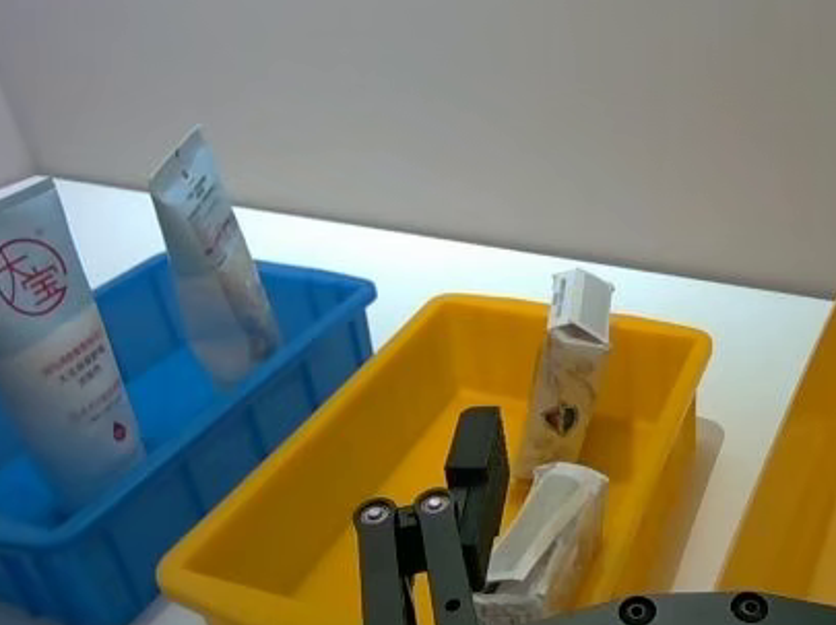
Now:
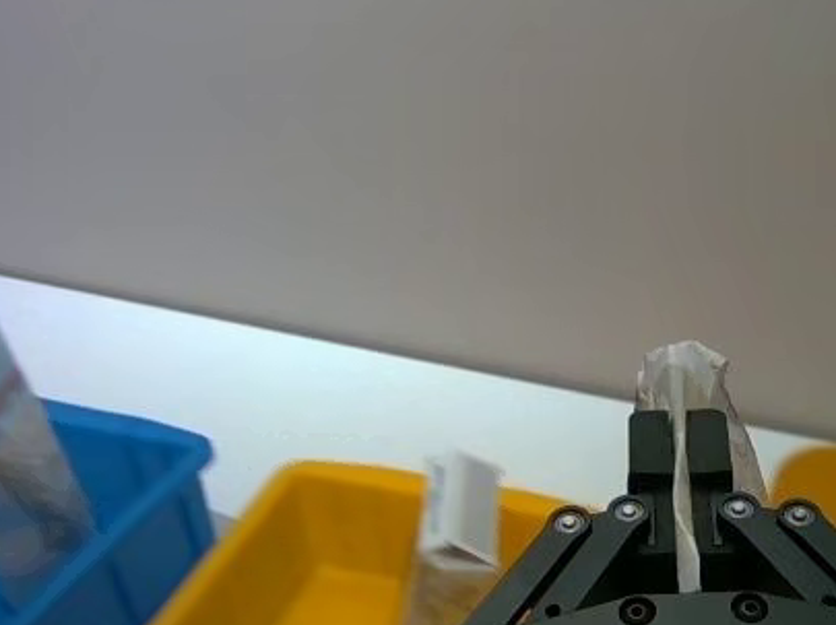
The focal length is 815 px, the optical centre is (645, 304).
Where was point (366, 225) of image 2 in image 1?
[489, 130]
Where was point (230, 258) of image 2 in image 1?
[374, 169]
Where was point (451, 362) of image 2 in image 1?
[562, 254]
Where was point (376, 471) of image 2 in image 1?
[507, 300]
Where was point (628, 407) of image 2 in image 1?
[720, 285]
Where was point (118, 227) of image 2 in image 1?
[282, 148]
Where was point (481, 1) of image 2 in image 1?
out of view
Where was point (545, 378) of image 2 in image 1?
[646, 264]
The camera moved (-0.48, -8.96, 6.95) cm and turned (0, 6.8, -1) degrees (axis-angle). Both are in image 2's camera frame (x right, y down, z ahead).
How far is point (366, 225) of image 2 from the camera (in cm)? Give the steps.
Match in image 1: (489, 130)
Lens distortion: small
Corrected for the turn = (489, 130) rotated by (0, -6.8, 1) degrees = (389, 121)
Disparity in y = 121 - 225 = -104 px
Pixels from centre = 121 - 304 = -183 px
Depth = (focal length × move down - pixels from centre × move ahead) / disparity = (815 × (-8.96) - (-183) × 6.95) / (-104) = (-7302.4 - (-1271.85)) / (-104) = -6030.55 / (-104) = 58.0 cm
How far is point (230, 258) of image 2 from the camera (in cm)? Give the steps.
Match in image 1: (374, 169)
Lens distortion: small
Corrected for the turn = (374, 169) rotated by (0, -6.8, 1) degrees = (264, 157)
Disparity in y = 157 - 258 = -101 px
Pixels from centre = 157 - 304 = -147 px
Depth = (focal length × move down - pixels from centre × move ahead) / disparity = (815 × (-8.96) - (-147) × 6.95) / (-101) = (-7302.4 - (-1021.65)) / (-101) = -6280.75 / (-101) = 62.2 cm
